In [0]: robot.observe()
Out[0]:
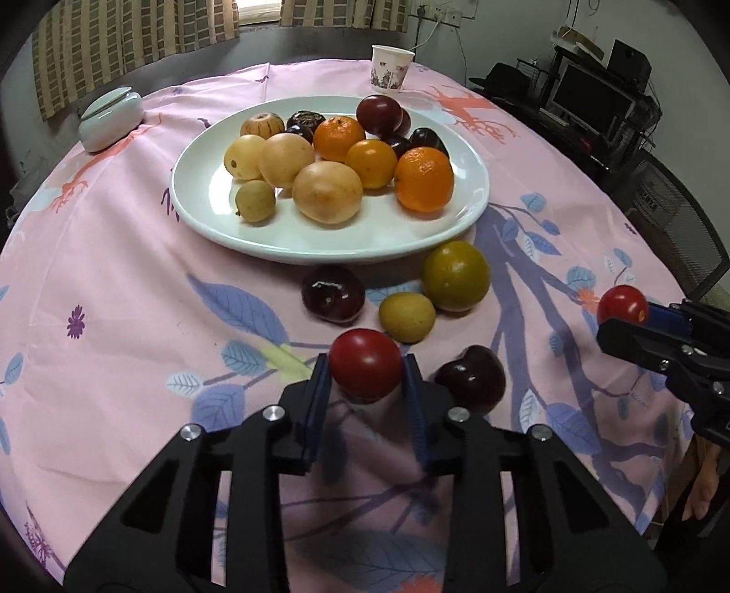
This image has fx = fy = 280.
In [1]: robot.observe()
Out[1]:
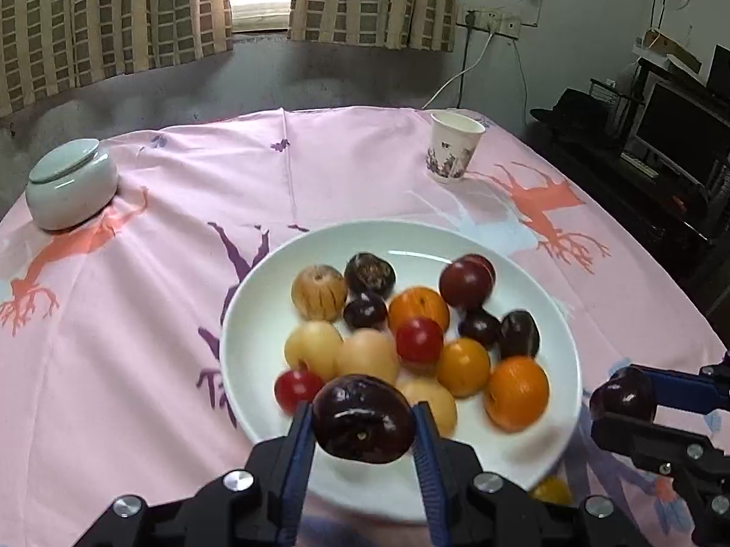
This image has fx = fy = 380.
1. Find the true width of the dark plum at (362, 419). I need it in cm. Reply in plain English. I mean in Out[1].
My estimate is 3.1 cm.
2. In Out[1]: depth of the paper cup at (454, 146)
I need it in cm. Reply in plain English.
Around 42.6 cm.
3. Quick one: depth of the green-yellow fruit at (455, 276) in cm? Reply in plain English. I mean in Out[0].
Around 13.5 cm.
